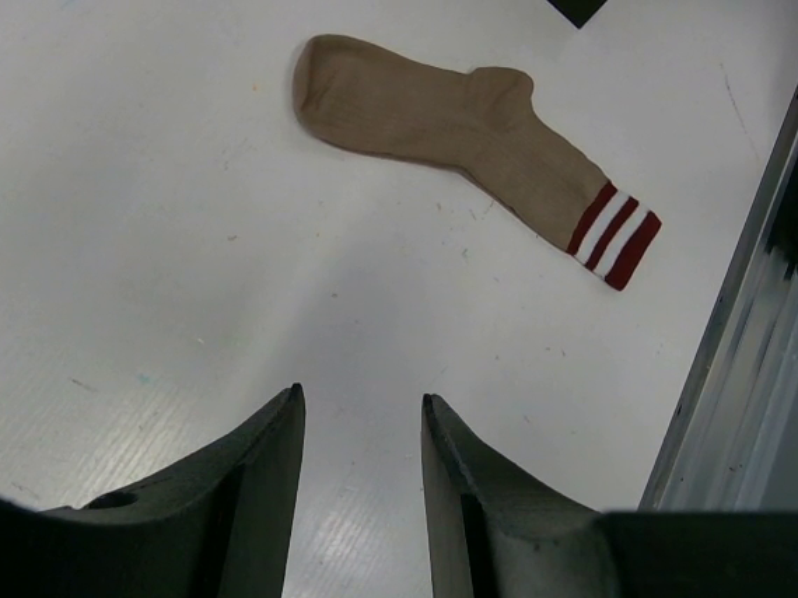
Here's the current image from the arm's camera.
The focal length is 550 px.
Would turning the camera right reduce the error in centring the cuff at x=615, y=231?
Yes
To close the gap between the cuff at x=615, y=231 and the tan-brown ribbed fabric sock at x=373, y=101 by moving only the cuff at x=615, y=231, which way should the arm slide it in the image, right or left?
Left
